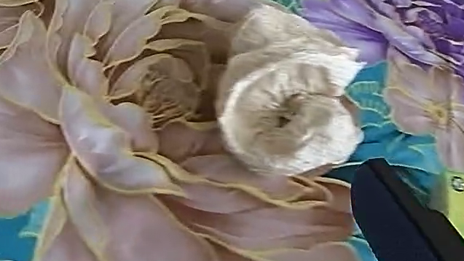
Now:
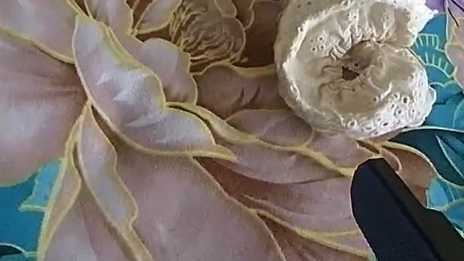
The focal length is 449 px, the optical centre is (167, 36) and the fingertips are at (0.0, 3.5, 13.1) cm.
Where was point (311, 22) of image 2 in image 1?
[243, 83]
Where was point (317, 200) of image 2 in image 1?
[253, 225]
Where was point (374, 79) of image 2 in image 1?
[297, 126]
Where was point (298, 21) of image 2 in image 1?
[231, 83]
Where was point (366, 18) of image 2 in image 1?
[295, 76]
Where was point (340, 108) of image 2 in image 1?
[269, 151]
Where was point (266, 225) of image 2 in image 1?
[209, 246]
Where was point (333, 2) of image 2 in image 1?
[262, 65]
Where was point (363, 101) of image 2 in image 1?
[286, 144]
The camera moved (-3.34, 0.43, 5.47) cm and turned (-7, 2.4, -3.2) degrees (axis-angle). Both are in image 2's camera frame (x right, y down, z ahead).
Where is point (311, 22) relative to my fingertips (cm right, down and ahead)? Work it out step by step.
In image 1: (243, 83)
Lens distortion: small
Corrected for the turn = (243, 83) rotated by (7, -2.4, 3.2) degrees = (222, 31)
Shift in x = 222 - 311 = -89 px
Pixels from centre = 222 - 167 = 55 px
Depth = (focal length * move right - pixels from centre * move ahead) / shift = (449 * (-3.34) - 55 * 5.47) / (-89) = (-1499.66 - 300.85) / (-89) = -1800.51 / (-89) = 20.2 cm
Right of the camera: about 6.7 cm
Down from the camera: about -0.7 cm
From the fingertips = (right, down, depth) - fingertips = (6.7, -0.7, 20.2) - (0.0, 3.5, 13.1) = (6.7, -4.2, 7.1) cm
If I closed now, would that point be between the fingertips? no
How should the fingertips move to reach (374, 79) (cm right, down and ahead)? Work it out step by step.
In image 1: (297, 126)
Lens distortion: too large to triangulate
Depth by eye: about 18.3 cm
Right of the camera: about 9.2 cm
Down from the camera: about 1.9 cm
From the fingertips = (right, down, depth) - fingertips = (9.2, 1.9, 18.3) - (0.0, 3.5, 13.1) = (9.2, -1.6, 5.2) cm
If I closed now, would that point be between the fingertips? no
